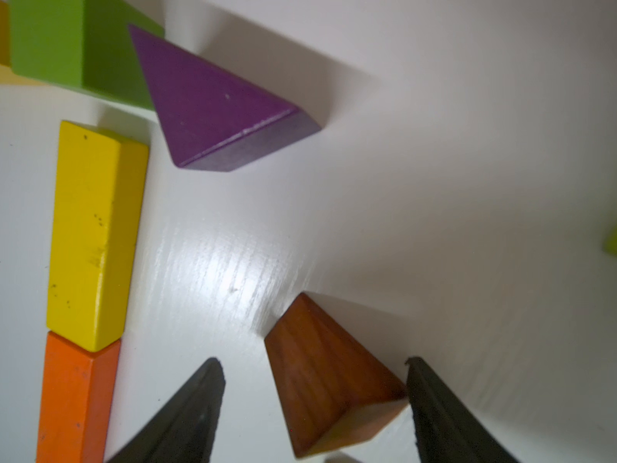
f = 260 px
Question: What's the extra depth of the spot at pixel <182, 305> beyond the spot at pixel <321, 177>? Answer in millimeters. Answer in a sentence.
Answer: Taking the spot at pixel <321, 177> as the reference, the spot at pixel <182, 305> is farther away by 25 mm.

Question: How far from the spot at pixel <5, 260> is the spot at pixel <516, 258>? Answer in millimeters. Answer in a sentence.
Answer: A string stretched from the spot at pixel <516, 258> to the spot at pixel <5, 260> would measure 238 mm.

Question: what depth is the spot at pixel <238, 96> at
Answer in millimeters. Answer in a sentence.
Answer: The depth at the spot at pixel <238, 96> is 70 mm.

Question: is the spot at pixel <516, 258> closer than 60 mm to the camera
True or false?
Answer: False

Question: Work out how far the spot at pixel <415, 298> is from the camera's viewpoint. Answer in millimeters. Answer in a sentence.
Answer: The spot at pixel <415, 298> appears at a camera distance of 100 mm.

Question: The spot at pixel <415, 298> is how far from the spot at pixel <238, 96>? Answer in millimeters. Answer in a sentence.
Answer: The distance separating the spot at pixel <238, 96> and the spot at pixel <415, 298> is roughly 89 mm.

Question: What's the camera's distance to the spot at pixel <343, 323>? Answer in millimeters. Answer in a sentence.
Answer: From the viewpoint of this photo, the spot at pixel <343, 323> is 107 mm away.

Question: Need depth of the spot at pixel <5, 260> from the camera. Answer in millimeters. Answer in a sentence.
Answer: Judging by eye, the spot at pixel <5, 260> is 139 mm from the camera.

